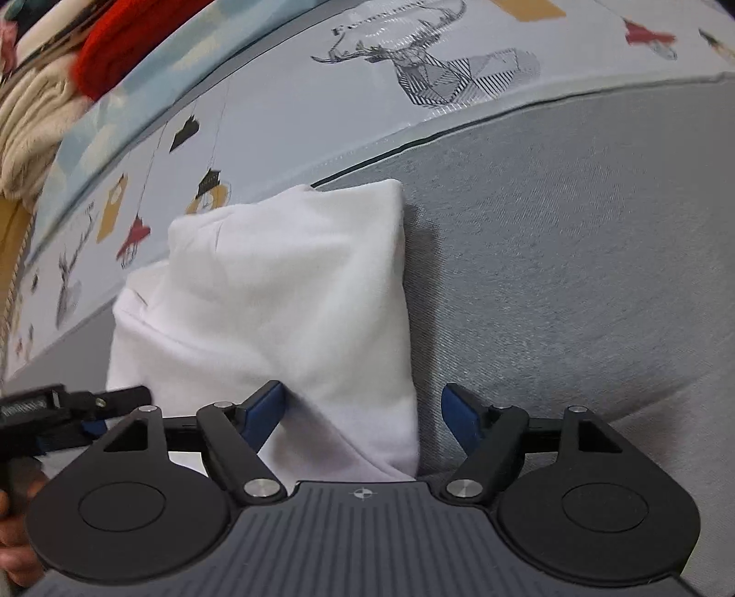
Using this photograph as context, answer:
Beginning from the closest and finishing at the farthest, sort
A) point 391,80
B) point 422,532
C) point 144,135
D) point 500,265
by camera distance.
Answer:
point 422,532
point 500,265
point 391,80
point 144,135

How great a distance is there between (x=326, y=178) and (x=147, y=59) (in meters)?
0.682

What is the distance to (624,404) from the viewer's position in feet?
0.412

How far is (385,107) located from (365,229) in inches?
6.17

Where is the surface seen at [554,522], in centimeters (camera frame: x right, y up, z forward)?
(3.2, -3.7, 4.4)

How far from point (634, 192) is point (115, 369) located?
13.88 inches

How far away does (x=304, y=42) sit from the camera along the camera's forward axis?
340 mm

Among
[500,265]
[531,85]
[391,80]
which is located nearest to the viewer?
[500,265]

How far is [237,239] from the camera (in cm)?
16.2

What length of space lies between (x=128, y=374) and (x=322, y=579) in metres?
0.211

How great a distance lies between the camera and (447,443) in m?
0.149

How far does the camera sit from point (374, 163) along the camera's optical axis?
22.6 cm

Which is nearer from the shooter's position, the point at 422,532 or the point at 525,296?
the point at 422,532

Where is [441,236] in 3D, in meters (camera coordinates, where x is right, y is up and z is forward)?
(0.044, 0.041, 0.190)

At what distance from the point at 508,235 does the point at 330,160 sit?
14.5cm

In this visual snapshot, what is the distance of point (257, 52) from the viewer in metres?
0.389

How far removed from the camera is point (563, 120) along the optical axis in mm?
179

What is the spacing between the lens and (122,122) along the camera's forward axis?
0.504 meters

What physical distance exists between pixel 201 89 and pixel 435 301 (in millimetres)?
513

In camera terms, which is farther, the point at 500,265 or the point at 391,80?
the point at 391,80

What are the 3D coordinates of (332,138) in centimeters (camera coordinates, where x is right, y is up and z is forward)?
(-2.5, 13.5, 25.1)

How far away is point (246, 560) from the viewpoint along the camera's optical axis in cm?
3.9

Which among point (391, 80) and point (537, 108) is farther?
point (391, 80)
